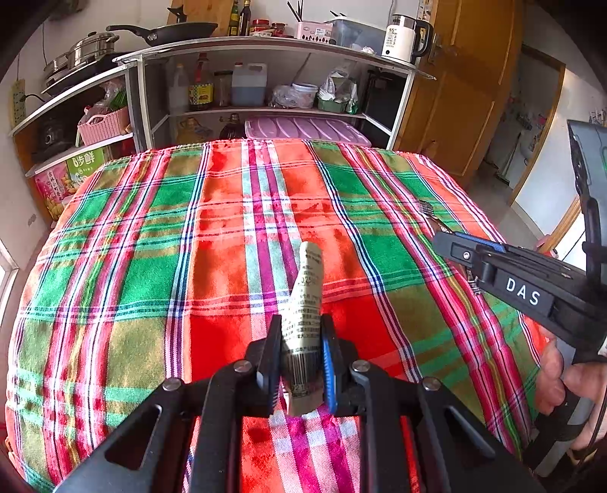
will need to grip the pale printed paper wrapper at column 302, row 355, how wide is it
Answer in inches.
0.6

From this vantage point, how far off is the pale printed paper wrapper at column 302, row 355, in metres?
0.089

